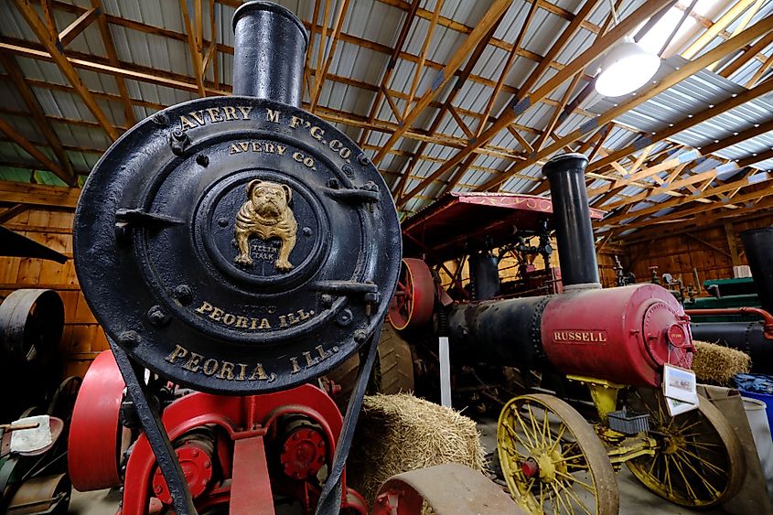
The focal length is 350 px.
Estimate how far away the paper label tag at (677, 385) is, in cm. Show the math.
Opposite edges: (665, 365), (695, 406)
True size ≈ 32.9 cm
Size in the image = √((695 − 665)² + (406 − 365)²) = 51 px
Distance from the camera = focal length × true size / size in the image = 350 × 32.9 / 51 = 225.8 cm
